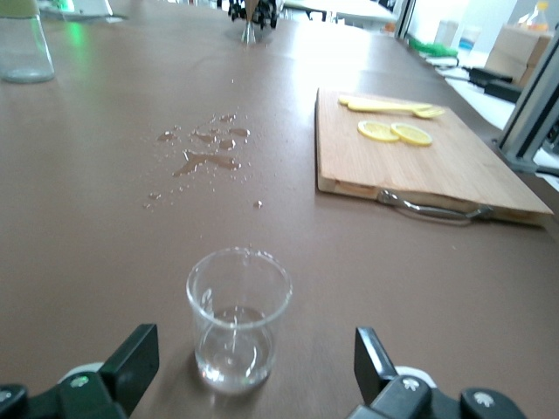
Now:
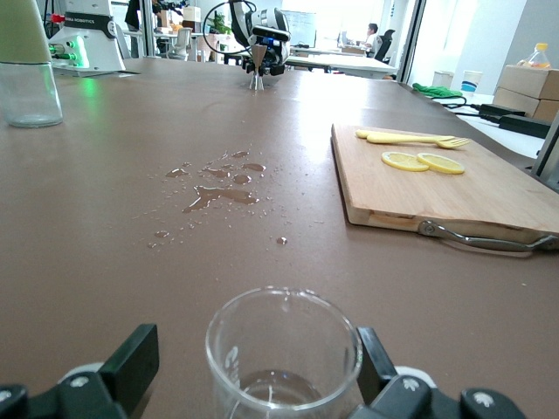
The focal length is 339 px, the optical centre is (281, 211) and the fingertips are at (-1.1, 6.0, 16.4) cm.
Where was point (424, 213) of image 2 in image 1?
[383, 184]
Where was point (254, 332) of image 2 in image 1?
[223, 279]
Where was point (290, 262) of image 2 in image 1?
[263, 223]
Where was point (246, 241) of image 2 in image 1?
[227, 204]
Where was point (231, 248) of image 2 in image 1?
[213, 210]
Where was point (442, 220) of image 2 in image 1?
[397, 191]
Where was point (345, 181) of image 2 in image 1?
[319, 150]
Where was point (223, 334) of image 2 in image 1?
[199, 280]
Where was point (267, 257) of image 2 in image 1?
[244, 218]
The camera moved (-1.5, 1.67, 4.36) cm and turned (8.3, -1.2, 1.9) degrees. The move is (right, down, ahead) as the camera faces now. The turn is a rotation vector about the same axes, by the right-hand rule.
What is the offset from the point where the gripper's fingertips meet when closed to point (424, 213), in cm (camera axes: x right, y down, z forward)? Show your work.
Match in image 1: (383, 184)
Lens distortion: small
Corrected for the turn = (383, 184) rotated by (-8.3, 1.2, -1.9) degrees = (390, 230)
Shift in x = 390 - 424 = -34 px
Pixels from centre = 390 - 281 = 109 px
Depth = (focal length × move right - pixels from centre × move ahead) / shift = (339 × (-1.5) - 109 × 4.36) / (-34) = (-508.5 - 475.24) / (-34) = -983.74 / (-34) = 28.9 cm
Right of the camera = (x - centre x) × depth / focal length = (424 - 281) × 28.9 / 339 = 12.2 cm
Down from the camera = (y - centre y) × depth / focal length = (213 - 211) × 28.9 / 339 = 0.2 cm
From the fingertips = (right, down, depth) - fingertips = (12.2, 0.2, 28.9) - (-1.1, 6.0, 16.4) = (13.3, -5.8, 12.5) cm
Is that point where the fingertips would close? no
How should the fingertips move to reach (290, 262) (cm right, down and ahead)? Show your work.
Match in image 1: (263, 223)
Lens distortion: small
Corrected for the turn = (263, 223) rotated by (-8.3, 1.2, -1.9) degrees = (271, 273)
Shift in x = 271 - 290 = -19 px
Pixels from centre = 271 - 281 = -10 px
Depth = (focal length × move right - pixels from centre × move ahead) / shift = (339 × (-1.5) - (-10) × 4.36) / (-19) = (-508.5 - (-43.6)) / (-19) = -464.9 / (-19) = 24.5 cm
Right of the camera = (x - centre x) × depth / focal length = (290 - 281) × 24.5 / 339 = 0.7 cm
Down from the camera = (y - centre y) × depth / focal length = (262 - 211) × 24.5 / 339 = 3.7 cm
From the fingertips = (right, down, depth) - fingertips = (0.7, 3.7, 24.5) - (-1.1, 6.0, 16.4) = (1.8, -2.3, 8.1) cm
Is that point where the fingertips would close? no
